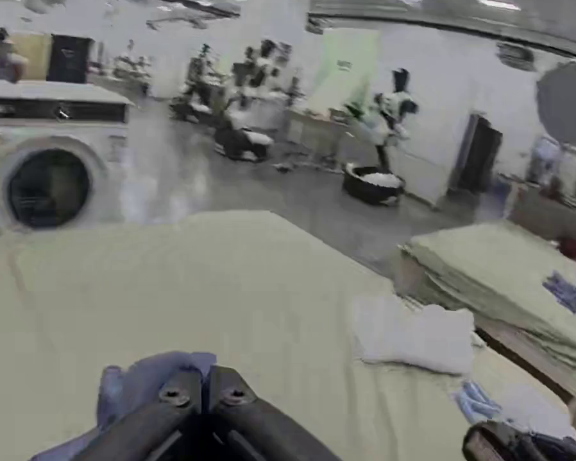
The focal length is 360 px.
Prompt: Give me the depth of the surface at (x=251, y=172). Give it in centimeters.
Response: roughly 423.3 cm

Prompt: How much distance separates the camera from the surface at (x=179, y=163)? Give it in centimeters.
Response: roughly 393.7 cm

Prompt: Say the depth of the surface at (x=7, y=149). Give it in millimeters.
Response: roughly 967 mm

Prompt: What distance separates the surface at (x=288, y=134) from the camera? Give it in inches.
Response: roughly 241.6 in

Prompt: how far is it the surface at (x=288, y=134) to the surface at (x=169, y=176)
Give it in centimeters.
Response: roughly 312.0 cm

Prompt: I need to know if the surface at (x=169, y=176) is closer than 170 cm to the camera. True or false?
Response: false

